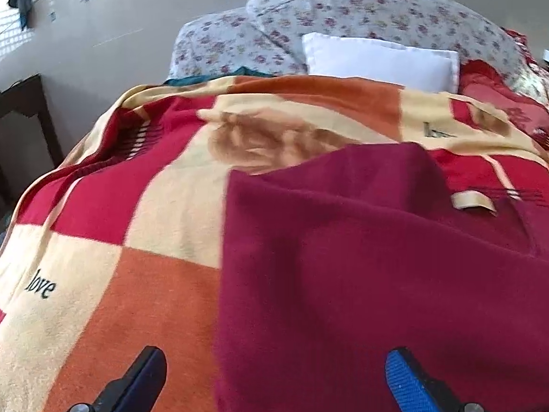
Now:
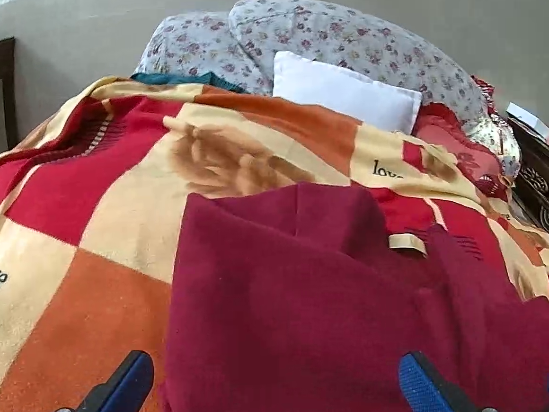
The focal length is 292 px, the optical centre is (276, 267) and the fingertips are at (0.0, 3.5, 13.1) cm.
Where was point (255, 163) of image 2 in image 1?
[299, 137]
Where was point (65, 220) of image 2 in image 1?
[108, 223]
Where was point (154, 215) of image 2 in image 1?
[196, 203]
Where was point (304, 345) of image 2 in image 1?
[366, 316]
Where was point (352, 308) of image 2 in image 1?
[422, 269]
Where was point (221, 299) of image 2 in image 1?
[273, 275]
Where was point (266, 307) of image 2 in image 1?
[323, 278]
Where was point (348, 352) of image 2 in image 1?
[420, 320]
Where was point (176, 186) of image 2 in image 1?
[217, 172]
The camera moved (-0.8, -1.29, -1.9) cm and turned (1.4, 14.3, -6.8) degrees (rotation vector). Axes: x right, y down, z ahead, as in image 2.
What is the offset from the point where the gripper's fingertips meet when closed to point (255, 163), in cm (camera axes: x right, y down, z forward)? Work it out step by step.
Match in image 1: (299, 137)
Lens distortion: too large to triangulate
Depth ~ 27.7 cm
Right of the camera ~ -2.1 cm
Down from the camera ~ -10.4 cm
From the fingertips = (right, down, depth) - fingertips = (-2.1, -10.4, 27.7) - (0.0, 3.5, 13.1) = (-2.1, -13.9, 14.6) cm
Would the fingertips close on that exact spot? no
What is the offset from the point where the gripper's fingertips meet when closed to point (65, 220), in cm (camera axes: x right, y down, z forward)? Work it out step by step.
Match in image 1: (108, 223)
Lens distortion: too large to triangulate
Depth ~ 19.2 cm
Right of the camera ~ -17.5 cm
Down from the camera ~ -3.8 cm
From the fingertips = (right, down, depth) - fingertips = (-17.5, -3.8, 19.2) - (0.0, 3.5, 13.1) = (-17.5, -7.3, 6.1) cm
Would the fingertips close on that exact spot? no
